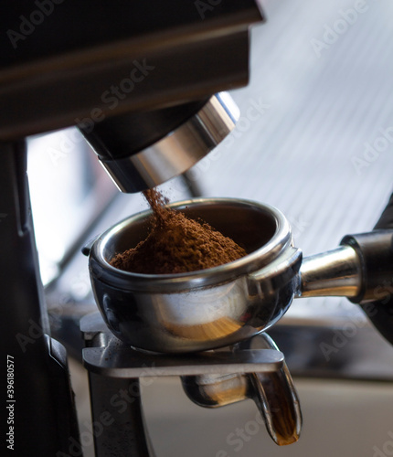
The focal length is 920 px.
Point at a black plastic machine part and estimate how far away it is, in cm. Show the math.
Position in the image: (136, 130)
Edges: (90, 144), (207, 100)
Size in pixels = √((207 - 90)² + (144 - 100)²) = 125 px
Actual size ≈ 4.3 cm
Depth = focal length · actual size / size in pixels = 920 · 4.3 / 125 = 31.6 cm
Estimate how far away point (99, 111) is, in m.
0.30
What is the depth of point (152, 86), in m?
0.30
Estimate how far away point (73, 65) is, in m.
0.30
